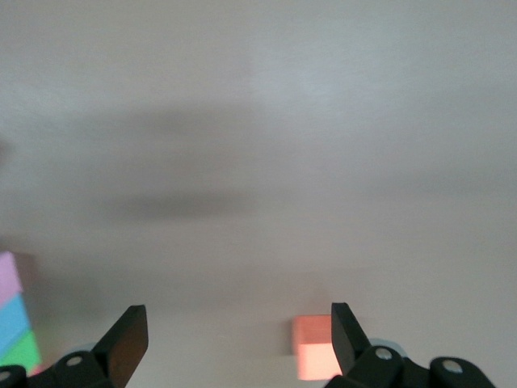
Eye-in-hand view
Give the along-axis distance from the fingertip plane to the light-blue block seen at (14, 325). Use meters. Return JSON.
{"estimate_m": 0.25}
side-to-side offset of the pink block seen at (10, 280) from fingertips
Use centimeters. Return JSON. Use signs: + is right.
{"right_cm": -32}
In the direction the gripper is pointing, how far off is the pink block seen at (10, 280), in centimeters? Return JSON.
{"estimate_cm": 25}
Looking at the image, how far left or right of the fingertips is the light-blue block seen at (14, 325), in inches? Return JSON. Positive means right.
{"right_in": -13}
